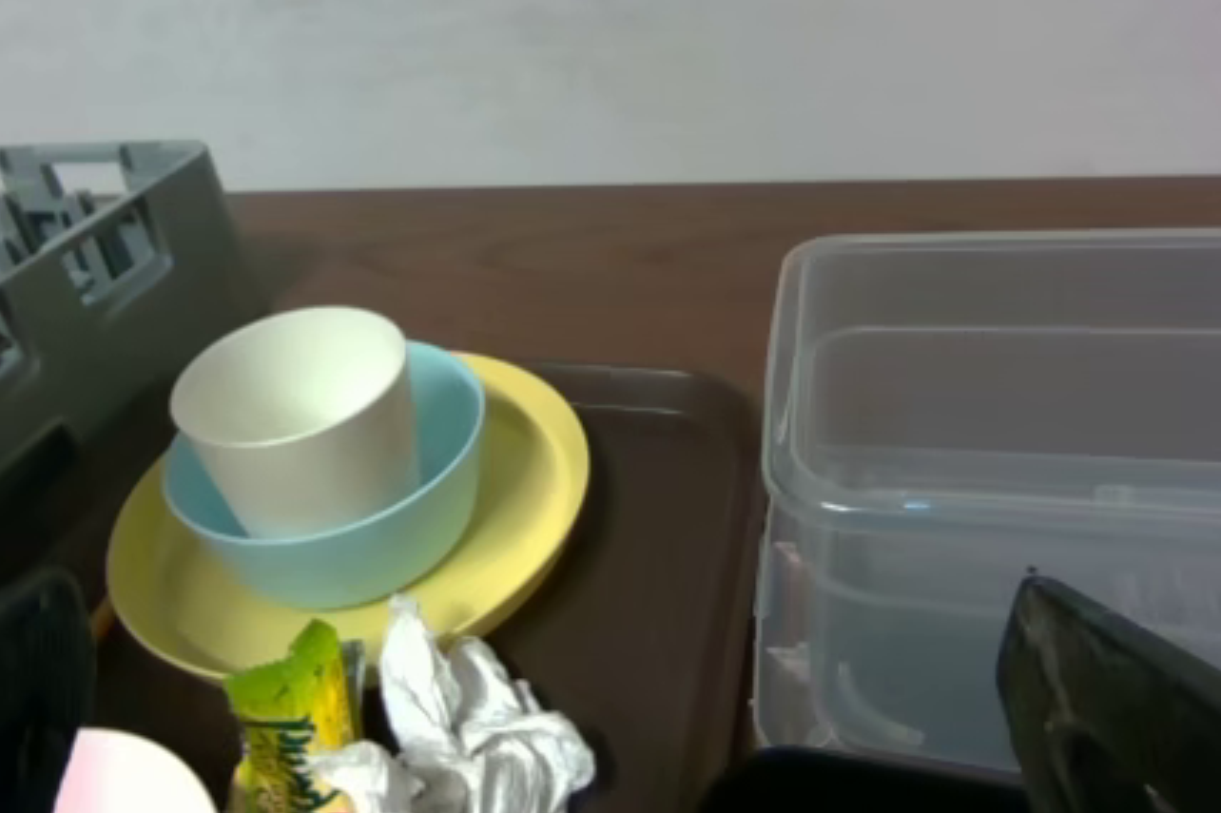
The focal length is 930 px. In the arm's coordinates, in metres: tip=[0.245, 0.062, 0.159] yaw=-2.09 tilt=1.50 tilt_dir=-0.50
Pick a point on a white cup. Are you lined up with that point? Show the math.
White cup: pixel (292, 406)
Going straight down, the gripper lands: below the image
Gap right in the image ≈ -0.103 m
Gap up in the image ≈ 0.199 m
Image right, in the arm's axes = (cos(yaw), sin(yaw)) = (cos(-2.09), sin(-2.09)) = (-0.496, -0.868)
Image up, in the arm's axes = (-sin(yaw), cos(yaw)) = (0.868, -0.496)
Move = gap right × image right + gap up × image up = -0.103 × (-0.496, -0.868) + 0.199 × (0.868, -0.496) = (0.224, -0.009) m
New position = tip + move = (0.245, 0.062) + (0.224, -0.009) = (0.469, 0.053) m
Length of the move = √(0.224² + (-0.009)²) = 0.224 m
Lined up (within 0.02 m)? 0.224 ≥ 0.02, so no
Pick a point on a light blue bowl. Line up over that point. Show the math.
Light blue bowl: pixel (343, 566)
Going straight down, the gripper lands: below the image
Gap right in the image ≈ -0.089 m
Gap up in the image ≈ 0.160 m
Image right, in the arm's axes = (cos(yaw), sin(yaw)) = (cos(-2.09), sin(-2.09)) = (-0.496, -0.868)
Image up, in the arm's axes = (-sin(yaw), cos(yaw)) = (0.868, -0.496)
Move = gap right × image right + gap up × image up = -0.089 × (-0.496, -0.868) + 0.160 × (0.868, -0.496) = (0.183, -0.002) m
New position = tip + move = (0.245, 0.062) + (0.183, -0.002) = (0.428, 0.060) m
Length of the move = √(0.183² + (-0.002)²) = 0.183 m
Lined up already (within 0.02 m)? 0.183 ≥ 0.02, so no
